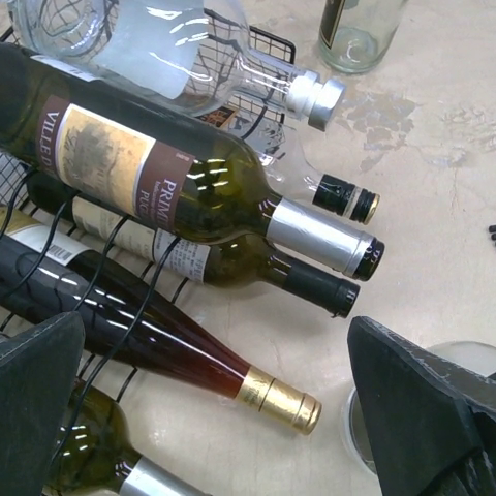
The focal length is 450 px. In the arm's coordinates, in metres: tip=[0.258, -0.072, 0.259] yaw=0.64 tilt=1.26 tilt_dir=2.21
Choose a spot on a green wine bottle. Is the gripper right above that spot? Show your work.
Green wine bottle: at (98, 464)
Going straight down, the gripper lands at: (221, 395)
Offset right in the image ~ -0.082 m
Offset up in the image ~ -0.048 m
Image right, in the arm's axes = (cos(yaw), sin(yaw)) = (cos(0.64), sin(0.64)) = (0.802, 0.597)
Image up, in the arm's axes = (-sin(yaw), cos(yaw)) = (-0.597, 0.802)
Move = offset right * image right + offset up * image up = -0.082 * (0.802, 0.597) + (-0.048) * (-0.597, 0.802) = (-0.037, -0.087) m
New position = tip + move = (0.258, -0.072) + (-0.037, -0.087) = (0.221, -0.159) m
Length of the move = sqrt((-0.037)**2 + (-0.087)**2) = 0.095 m
Lined up (within 0.02 m)? 0.095 >= 0.02, so no
